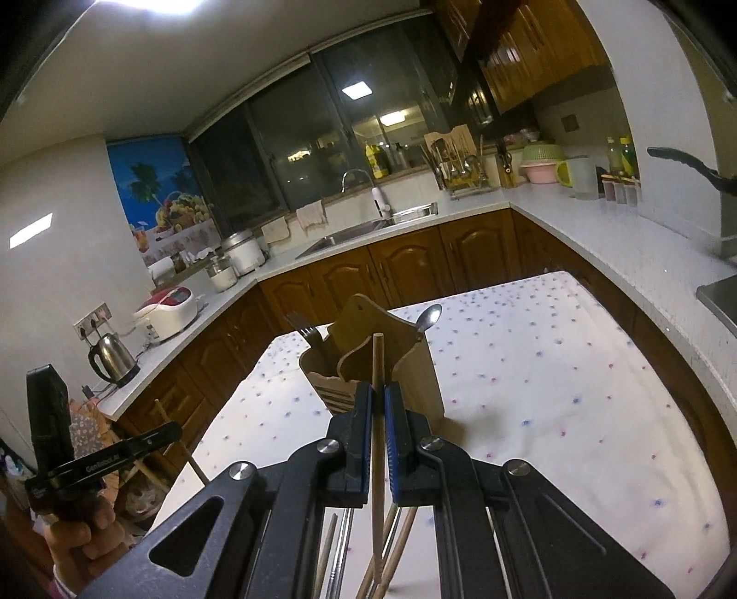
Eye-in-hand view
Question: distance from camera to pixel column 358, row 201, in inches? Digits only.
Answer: 68.5

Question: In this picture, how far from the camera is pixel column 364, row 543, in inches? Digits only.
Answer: 8.9

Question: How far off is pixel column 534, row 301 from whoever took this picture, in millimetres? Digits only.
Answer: 485

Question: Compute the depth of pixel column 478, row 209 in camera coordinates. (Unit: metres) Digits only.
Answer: 1.145

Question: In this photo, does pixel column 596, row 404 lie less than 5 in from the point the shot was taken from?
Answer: no

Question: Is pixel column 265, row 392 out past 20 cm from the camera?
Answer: yes

